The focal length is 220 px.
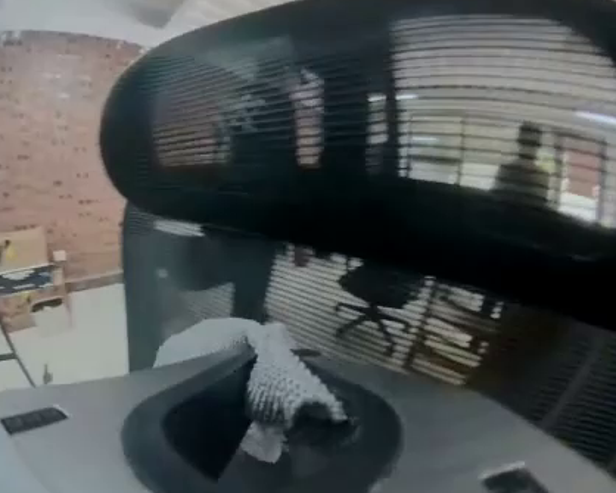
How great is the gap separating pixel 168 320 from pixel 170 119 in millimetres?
183

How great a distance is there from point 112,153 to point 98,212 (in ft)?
7.163

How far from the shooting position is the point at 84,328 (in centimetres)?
107.4

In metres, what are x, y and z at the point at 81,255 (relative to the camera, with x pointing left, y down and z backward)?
(2.036, 0.105, -1.397)

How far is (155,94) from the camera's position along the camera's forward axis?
0.113 m

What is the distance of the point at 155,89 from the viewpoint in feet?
0.366

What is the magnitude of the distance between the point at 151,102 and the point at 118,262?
2370 mm

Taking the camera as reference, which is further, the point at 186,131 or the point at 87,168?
the point at 87,168

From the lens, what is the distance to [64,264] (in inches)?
50.12

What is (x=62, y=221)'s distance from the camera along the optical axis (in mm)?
1203

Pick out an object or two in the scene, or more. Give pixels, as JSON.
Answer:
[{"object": "headrest", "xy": [414, 146]}, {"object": "cloth", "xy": [276, 381]}]

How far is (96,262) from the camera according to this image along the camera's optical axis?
1.522 m

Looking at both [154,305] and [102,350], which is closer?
[154,305]

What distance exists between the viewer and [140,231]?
0.193m

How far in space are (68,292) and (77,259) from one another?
330mm

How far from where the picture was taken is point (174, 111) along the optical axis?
11.6 centimetres

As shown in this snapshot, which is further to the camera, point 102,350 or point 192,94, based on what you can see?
point 102,350

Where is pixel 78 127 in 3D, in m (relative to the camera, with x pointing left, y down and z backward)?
(1.877, -1.016, -1.112)
